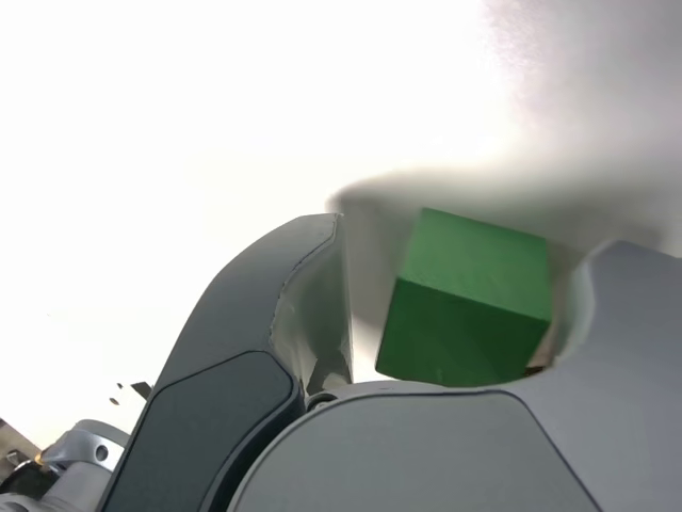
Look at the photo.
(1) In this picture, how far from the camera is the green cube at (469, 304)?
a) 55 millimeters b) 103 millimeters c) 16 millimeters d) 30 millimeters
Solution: b) 103 millimeters
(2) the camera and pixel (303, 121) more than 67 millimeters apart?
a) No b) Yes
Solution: b) Yes
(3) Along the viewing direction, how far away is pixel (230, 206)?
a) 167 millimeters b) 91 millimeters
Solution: a) 167 millimeters
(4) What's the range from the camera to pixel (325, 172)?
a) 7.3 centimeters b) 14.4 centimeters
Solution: b) 14.4 centimeters
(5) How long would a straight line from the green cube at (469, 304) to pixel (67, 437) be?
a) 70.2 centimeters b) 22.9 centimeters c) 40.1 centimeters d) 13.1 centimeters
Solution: c) 40.1 centimeters
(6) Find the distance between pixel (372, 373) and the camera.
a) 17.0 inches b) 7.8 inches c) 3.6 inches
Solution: b) 7.8 inches
